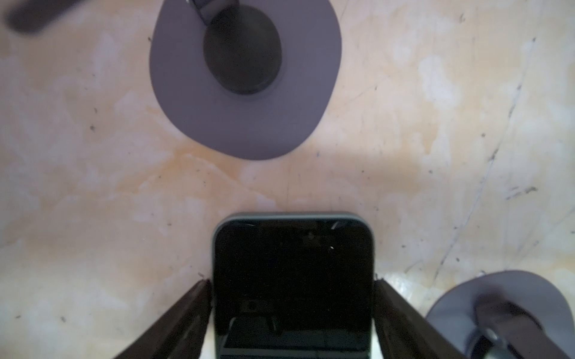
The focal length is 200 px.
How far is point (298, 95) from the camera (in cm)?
9.3
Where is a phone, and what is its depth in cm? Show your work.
Position in the image: (294, 262)
Edge pixels: (213, 286), (372, 286)
Apparent size = 372 - 213 = 159 px
Physical size: about 7.0 cm
Depth = focal length * physical size / apparent size = 200 * 7.0 / 159 = 8.8 cm
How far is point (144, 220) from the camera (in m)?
0.095
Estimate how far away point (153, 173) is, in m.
0.094
